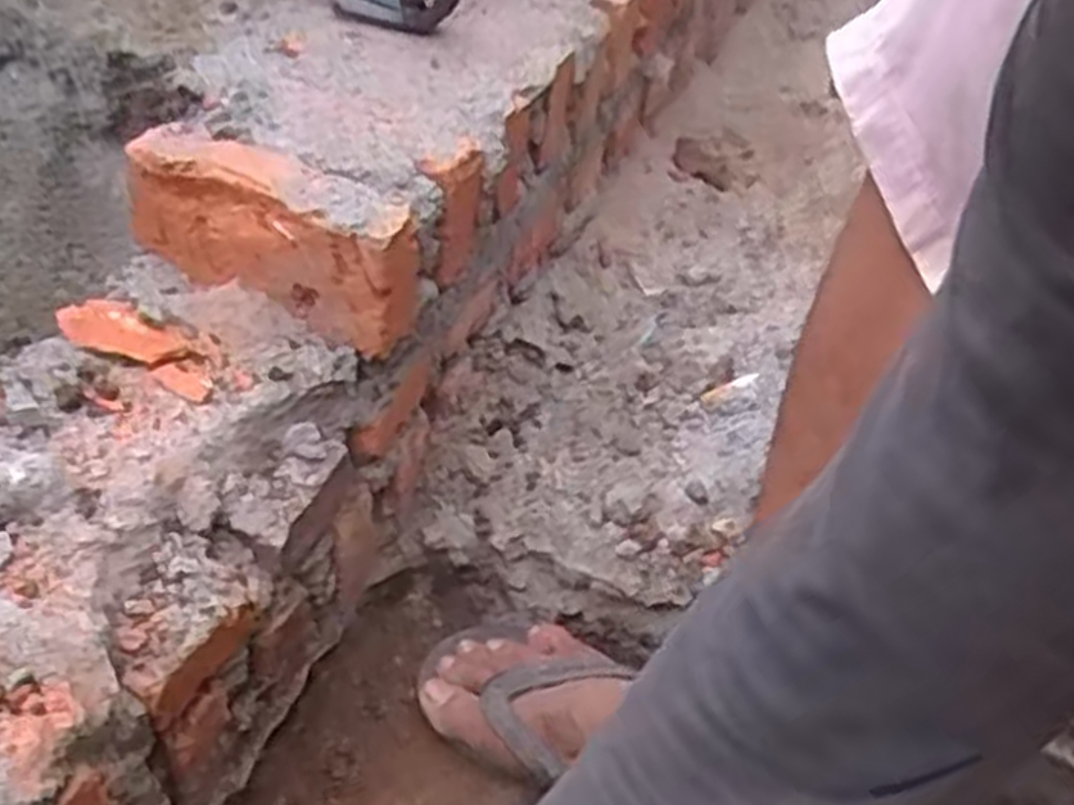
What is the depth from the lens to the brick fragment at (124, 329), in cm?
57.5
